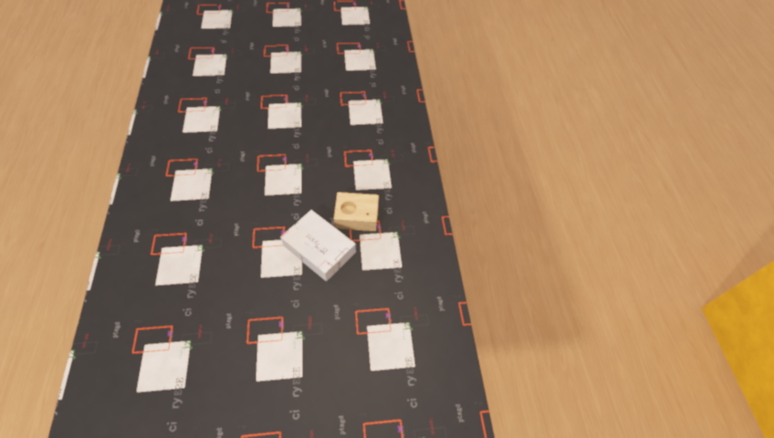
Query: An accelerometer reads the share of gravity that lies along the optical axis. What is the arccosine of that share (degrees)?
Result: 33
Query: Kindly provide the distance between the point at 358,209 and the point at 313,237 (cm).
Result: 10
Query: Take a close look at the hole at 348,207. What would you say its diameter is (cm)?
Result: 3
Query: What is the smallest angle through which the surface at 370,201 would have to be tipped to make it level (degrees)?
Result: 0
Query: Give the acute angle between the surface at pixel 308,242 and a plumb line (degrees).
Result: 90
